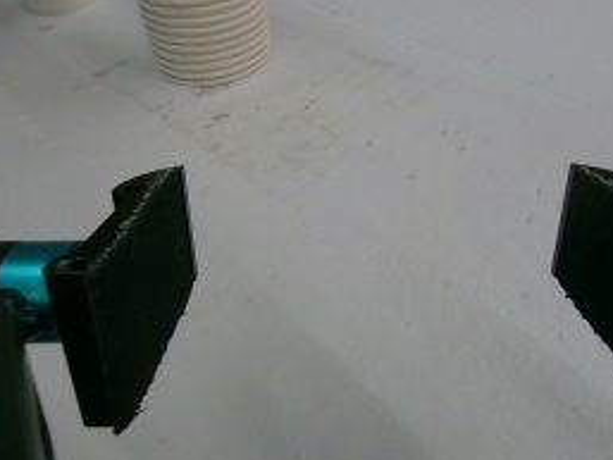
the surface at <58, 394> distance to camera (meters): 0.17
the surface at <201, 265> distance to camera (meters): 0.21
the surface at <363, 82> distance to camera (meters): 0.29
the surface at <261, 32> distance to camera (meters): 0.31
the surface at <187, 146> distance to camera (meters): 0.26
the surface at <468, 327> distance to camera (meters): 0.18
